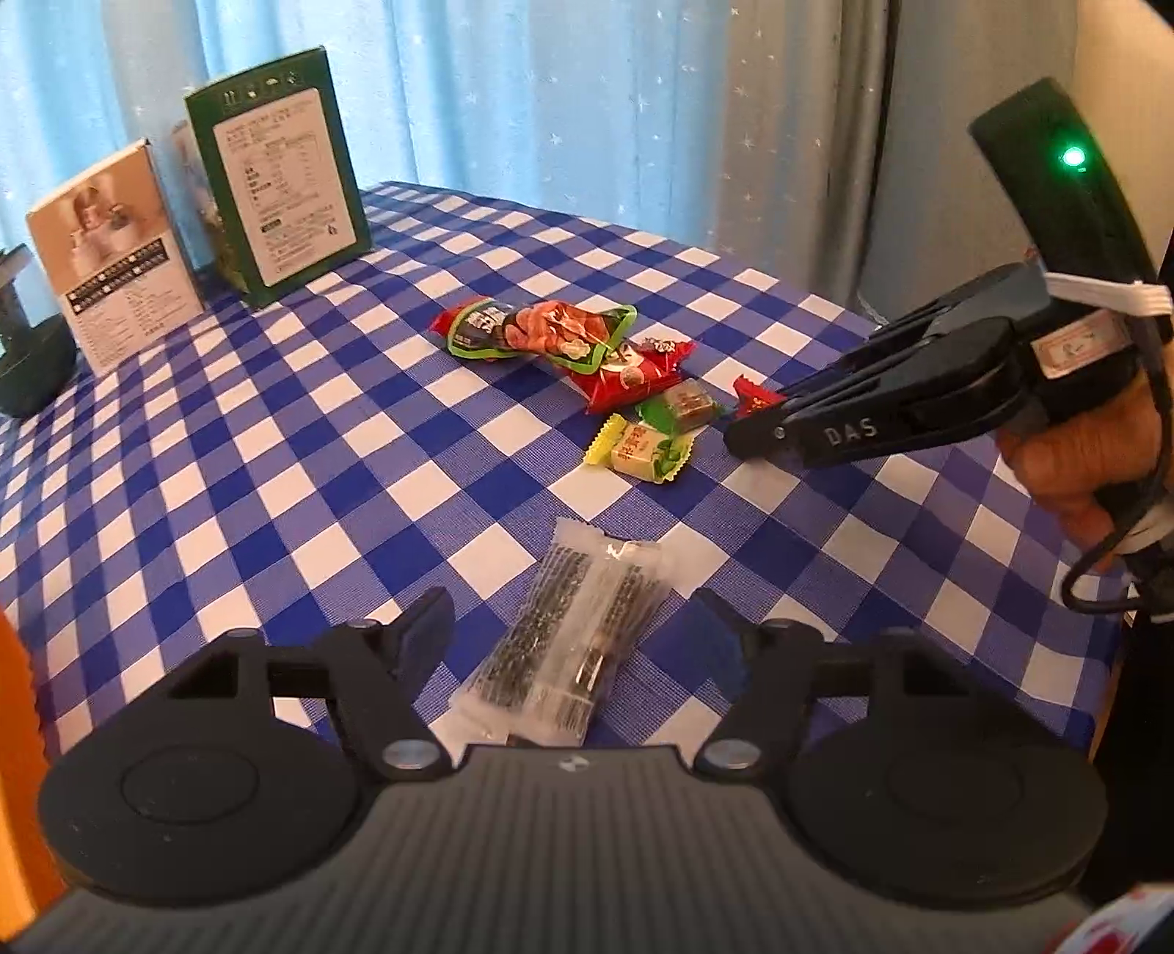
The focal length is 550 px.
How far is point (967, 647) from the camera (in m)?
0.172
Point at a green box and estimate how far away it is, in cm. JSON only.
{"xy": [266, 127], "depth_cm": 32.8}
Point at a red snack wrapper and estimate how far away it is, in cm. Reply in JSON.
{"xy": [637, 369], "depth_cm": 27.1}
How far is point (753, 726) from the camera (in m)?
0.065
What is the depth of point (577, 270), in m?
0.404
